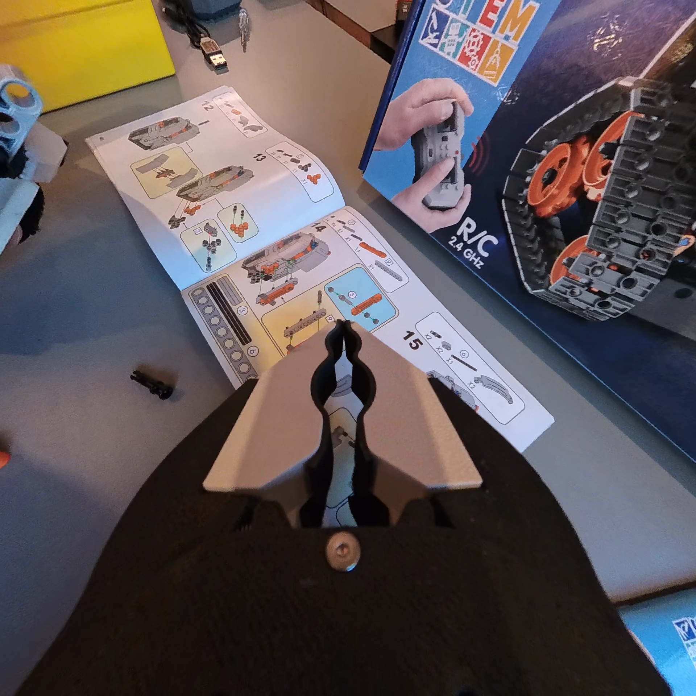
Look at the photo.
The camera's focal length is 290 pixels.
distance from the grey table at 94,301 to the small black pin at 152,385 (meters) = 0.075
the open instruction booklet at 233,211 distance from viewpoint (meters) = 0.186
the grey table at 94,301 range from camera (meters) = 0.177
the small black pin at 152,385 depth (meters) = 0.151
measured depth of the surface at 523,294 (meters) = 0.146
